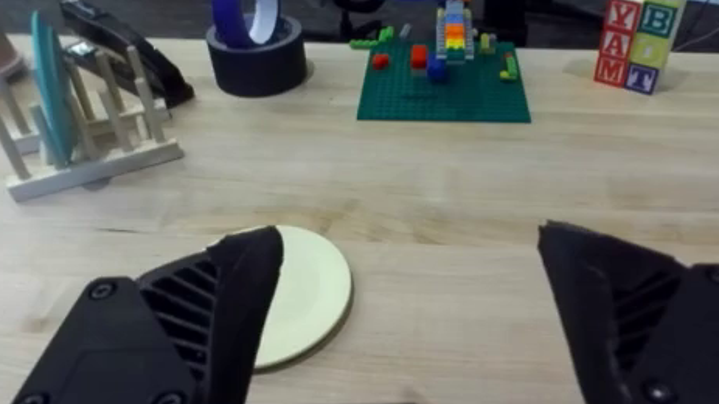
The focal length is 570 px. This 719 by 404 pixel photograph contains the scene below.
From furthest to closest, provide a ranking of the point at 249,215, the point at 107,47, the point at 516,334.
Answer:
1. the point at 107,47
2. the point at 249,215
3. the point at 516,334

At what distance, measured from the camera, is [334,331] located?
347 millimetres

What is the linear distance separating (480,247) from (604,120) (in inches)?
8.14

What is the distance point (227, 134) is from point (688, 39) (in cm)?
253.2

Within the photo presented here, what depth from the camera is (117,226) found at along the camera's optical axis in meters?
0.434

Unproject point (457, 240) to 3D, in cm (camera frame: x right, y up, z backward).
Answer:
(7.0, -2.7, -39.9)

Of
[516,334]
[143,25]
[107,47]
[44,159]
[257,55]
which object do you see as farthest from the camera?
[143,25]

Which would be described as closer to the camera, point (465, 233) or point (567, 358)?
point (567, 358)

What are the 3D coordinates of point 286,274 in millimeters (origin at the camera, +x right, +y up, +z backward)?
(-47, -47, -378)

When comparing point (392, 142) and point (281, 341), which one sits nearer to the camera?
point (281, 341)

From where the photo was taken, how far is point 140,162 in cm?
48.1

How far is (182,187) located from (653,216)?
36.2 centimetres

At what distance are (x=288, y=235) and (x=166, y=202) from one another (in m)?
0.111

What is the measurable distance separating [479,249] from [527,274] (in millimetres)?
38

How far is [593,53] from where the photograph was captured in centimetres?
60.3

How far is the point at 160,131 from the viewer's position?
0.482m

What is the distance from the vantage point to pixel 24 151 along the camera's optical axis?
51.0cm

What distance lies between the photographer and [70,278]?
15.58 inches

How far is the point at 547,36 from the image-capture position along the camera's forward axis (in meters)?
2.465

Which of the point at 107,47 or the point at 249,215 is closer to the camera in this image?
the point at 249,215

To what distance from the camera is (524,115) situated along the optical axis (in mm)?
511

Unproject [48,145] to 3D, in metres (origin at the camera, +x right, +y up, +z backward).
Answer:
(-0.231, 0.043, -0.445)

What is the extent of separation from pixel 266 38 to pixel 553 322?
39.3cm
